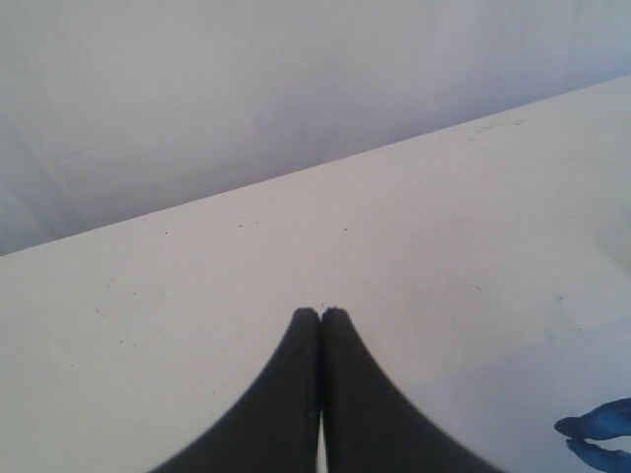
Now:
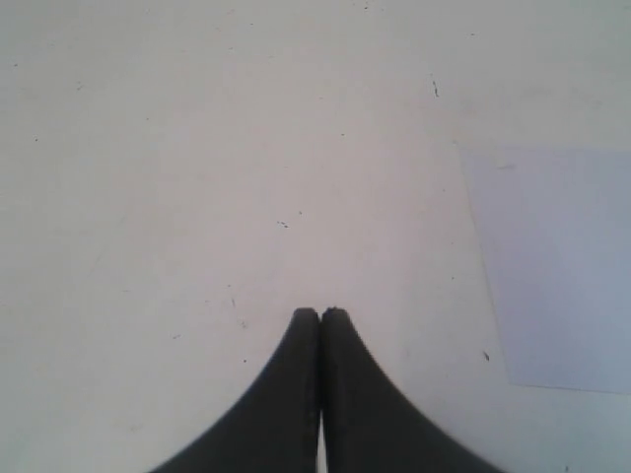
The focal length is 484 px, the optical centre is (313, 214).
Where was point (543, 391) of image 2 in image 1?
out of view
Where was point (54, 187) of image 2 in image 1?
out of view
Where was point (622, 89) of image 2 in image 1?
[491, 262]
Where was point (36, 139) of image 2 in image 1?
out of view
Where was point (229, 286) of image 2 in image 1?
out of view
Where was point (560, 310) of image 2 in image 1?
out of view
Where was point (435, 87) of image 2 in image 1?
hidden
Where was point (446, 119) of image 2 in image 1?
hidden
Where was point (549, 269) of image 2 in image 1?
out of view
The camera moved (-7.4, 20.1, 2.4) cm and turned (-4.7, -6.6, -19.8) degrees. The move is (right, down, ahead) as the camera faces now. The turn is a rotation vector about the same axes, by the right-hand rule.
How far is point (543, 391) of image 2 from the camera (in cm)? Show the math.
Match in image 1: out of view, so can't triangulate
Depth ≈ 24.1 cm
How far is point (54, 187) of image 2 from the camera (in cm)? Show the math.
Match in image 1: out of view, so can't triangulate
Depth ≈ 34.2 cm
